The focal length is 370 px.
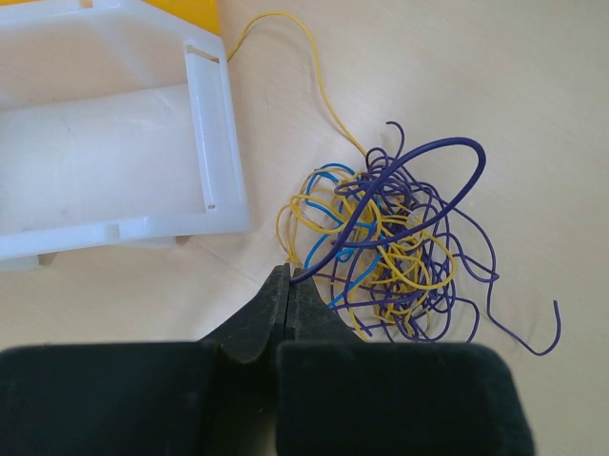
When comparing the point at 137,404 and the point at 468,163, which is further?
the point at 468,163

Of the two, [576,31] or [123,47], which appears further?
[576,31]

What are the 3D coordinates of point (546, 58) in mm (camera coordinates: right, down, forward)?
(172, -126, 265)

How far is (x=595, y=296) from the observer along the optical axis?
251mm

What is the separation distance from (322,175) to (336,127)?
3.5 cm

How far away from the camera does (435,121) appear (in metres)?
0.26

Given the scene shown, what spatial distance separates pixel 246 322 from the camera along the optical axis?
0.292 ft

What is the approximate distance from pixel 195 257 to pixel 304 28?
0.579ft

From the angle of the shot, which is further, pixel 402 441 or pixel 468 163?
pixel 468 163

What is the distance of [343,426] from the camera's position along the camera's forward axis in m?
0.03

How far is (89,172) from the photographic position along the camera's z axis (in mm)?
243

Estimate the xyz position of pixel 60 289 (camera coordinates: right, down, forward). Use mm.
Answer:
(-162, 37, 242)

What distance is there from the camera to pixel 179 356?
33mm

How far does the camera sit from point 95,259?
24.4 cm

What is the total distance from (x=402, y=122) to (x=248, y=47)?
0.12 m

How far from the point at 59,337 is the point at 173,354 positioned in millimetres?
261

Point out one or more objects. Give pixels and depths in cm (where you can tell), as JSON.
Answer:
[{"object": "dark purple cable", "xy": [381, 199]}, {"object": "yellow strand", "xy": [318, 76]}, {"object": "white bin", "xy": [105, 142], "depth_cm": 24.5}]

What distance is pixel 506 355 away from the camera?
0.25 meters
